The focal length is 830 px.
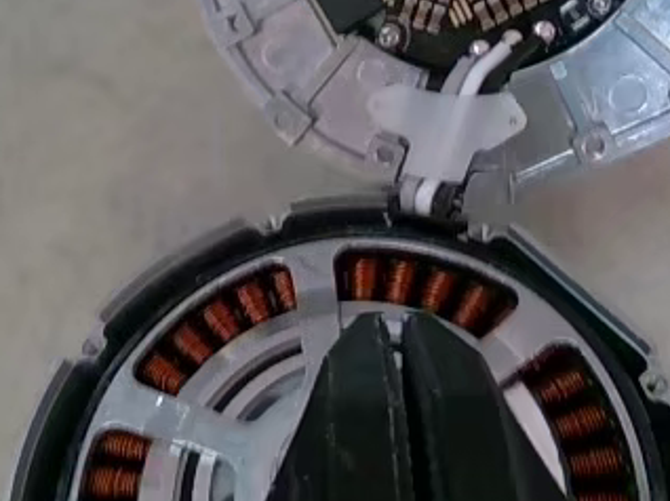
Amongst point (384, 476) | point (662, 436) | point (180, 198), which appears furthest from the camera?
point (180, 198)

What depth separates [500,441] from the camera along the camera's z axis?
77 millimetres

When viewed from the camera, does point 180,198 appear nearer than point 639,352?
No

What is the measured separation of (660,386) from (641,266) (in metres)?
0.036

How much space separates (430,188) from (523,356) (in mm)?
28

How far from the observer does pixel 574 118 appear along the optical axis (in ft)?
0.408

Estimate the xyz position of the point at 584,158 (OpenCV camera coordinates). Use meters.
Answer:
(0.037, -0.014, 0.124)

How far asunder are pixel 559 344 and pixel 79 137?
114 mm

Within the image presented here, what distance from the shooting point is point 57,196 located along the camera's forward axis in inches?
6.70

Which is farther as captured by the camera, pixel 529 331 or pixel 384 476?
pixel 529 331

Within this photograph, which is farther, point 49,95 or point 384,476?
point 49,95

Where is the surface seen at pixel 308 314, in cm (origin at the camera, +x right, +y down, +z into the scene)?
(-0.4, 1.0, 12.5)

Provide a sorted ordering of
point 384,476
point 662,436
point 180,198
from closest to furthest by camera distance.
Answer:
1. point 384,476
2. point 662,436
3. point 180,198

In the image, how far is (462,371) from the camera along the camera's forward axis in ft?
0.280

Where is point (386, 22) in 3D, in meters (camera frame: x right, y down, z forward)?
(0.008, -0.036, 0.127)

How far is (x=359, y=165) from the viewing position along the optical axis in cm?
13.0

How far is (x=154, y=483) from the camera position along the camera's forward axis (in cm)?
11.6

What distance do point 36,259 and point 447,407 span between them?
10.9 cm

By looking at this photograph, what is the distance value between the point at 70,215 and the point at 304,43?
0.222ft

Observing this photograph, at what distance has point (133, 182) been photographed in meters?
0.170

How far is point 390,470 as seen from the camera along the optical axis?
72 millimetres

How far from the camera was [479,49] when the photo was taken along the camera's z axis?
125 millimetres

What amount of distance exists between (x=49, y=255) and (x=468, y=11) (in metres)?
0.094
